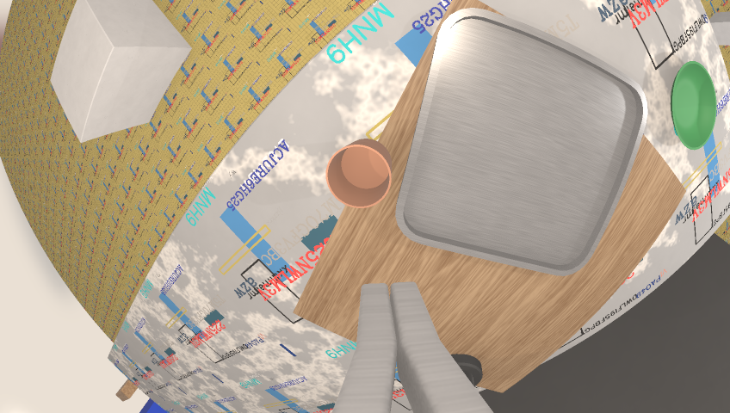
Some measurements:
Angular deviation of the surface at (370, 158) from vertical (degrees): 90 deg
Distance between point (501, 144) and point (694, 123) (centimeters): 29.7 cm
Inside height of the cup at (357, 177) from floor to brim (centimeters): 4.0 cm
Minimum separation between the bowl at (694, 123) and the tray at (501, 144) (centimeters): 4.0 cm
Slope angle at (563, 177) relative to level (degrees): 0 deg
